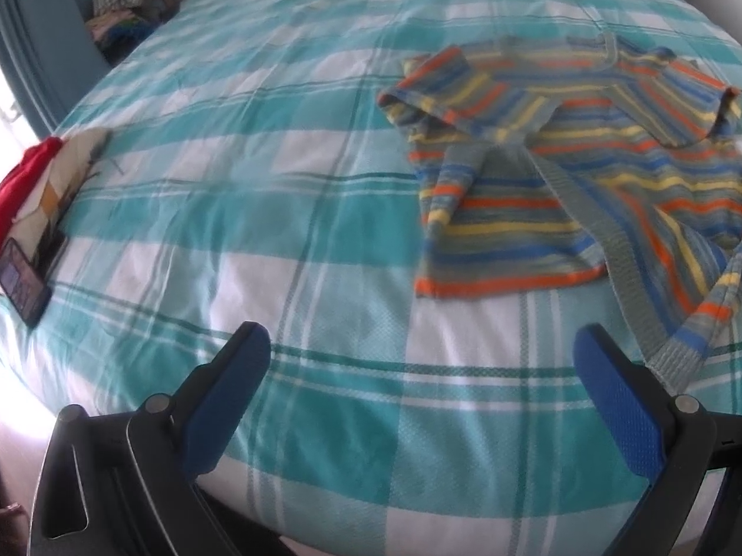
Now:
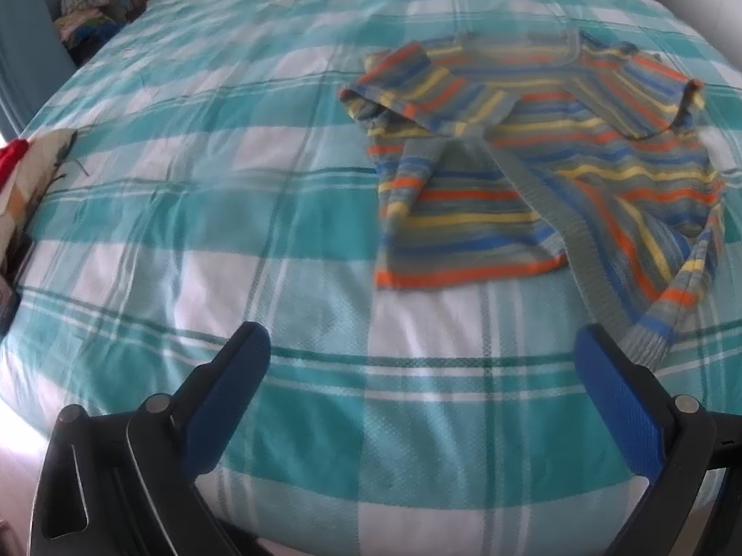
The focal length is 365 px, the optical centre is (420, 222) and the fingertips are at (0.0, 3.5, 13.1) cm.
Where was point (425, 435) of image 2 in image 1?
[459, 443]
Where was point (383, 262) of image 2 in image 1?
[424, 269]
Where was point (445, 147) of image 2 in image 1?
[487, 154]
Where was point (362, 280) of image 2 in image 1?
[402, 286]
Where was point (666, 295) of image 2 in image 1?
[702, 308]
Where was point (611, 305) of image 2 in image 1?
[649, 318]
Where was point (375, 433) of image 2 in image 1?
[409, 440]
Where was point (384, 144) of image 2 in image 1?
[424, 150]
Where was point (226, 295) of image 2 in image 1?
[264, 298]
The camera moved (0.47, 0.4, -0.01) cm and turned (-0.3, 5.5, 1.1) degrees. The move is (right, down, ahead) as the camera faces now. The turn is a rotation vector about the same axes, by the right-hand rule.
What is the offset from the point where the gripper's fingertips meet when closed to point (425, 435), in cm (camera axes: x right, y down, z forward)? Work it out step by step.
In image 1: (459, 443)
Lens distortion: too large to triangulate
Estimated depth ≈ 19.0 cm
Right of the camera ≈ 0.3 cm
Down from the camera ≈ 12.7 cm
Offset = (right, down, depth) - fingertips = (0.3, 12.7, 19.0) - (0.0, 3.5, 13.1) = (0.3, 9.2, 5.9) cm
Is that point where the fingertips would close? no
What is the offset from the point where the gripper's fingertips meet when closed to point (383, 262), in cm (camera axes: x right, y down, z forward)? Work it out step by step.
In image 1: (424, 269)
Lens distortion: small
With the camera's turn undone = (424, 269) rotated by (0.3, -5.5, -1.1) degrees = (390, 267)
Shift in x = 390 - 383 = 7 px, too small to triangulate
Estimated depth ≈ 24.4 cm
Right of the camera = (x - centre x) * depth / focal length = (383 - 420) * 24.4 / 365 = -2.5 cm
Down from the camera = (y - centre y) * depth / focal length = (262 - 222) * 24.4 / 365 = 2.7 cm
Offset = (right, down, depth) - fingertips = (-2.5, 2.7, 24.4) - (0.0, 3.5, 13.1) = (-2.5, -0.8, 11.3) cm
Is that point where the fingertips would close? no
